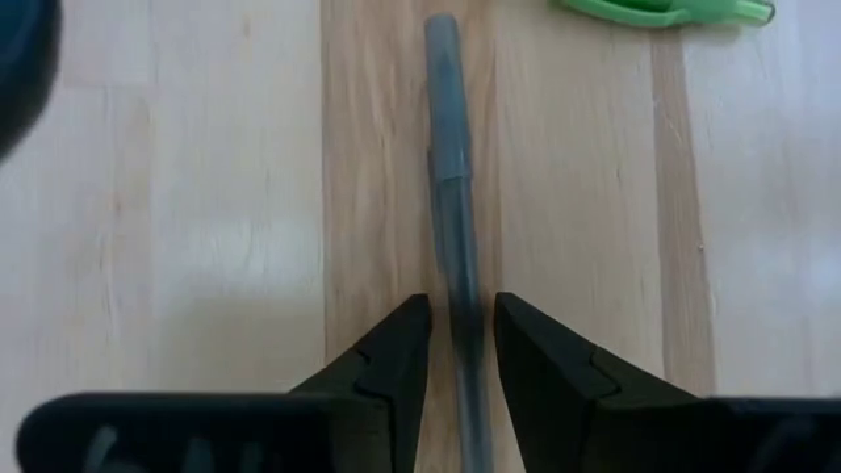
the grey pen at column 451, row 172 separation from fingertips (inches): 1.5
